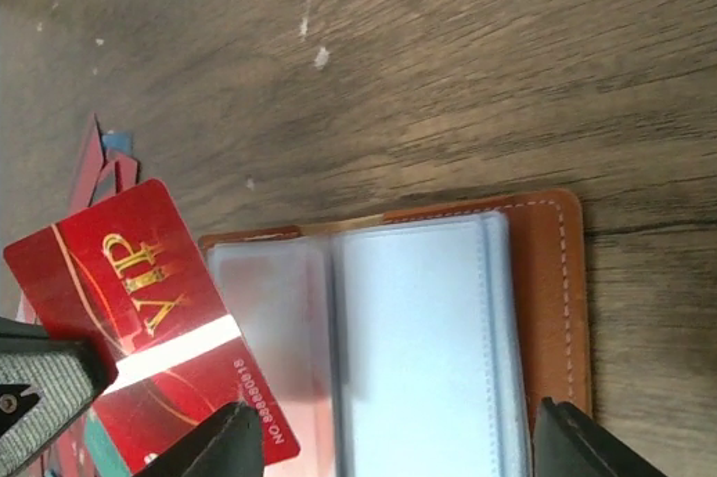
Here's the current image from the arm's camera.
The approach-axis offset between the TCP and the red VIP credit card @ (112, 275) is 2 in.
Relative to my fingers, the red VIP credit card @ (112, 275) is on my left.
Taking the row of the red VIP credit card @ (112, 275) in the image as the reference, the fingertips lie below it.
